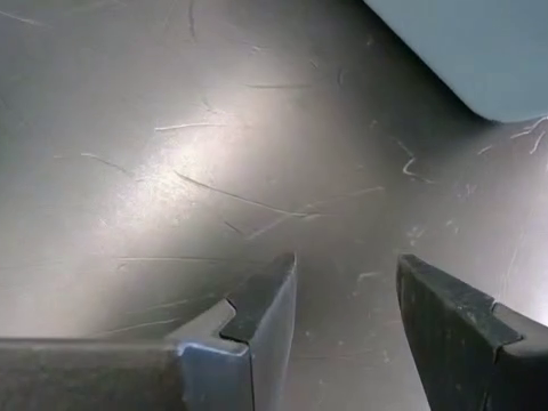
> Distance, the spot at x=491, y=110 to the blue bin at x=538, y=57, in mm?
40 millimeters.
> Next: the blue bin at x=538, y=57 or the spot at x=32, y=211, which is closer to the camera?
The blue bin at x=538, y=57.
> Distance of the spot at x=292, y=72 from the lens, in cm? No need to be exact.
17 centimeters.
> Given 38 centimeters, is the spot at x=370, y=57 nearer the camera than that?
Yes.
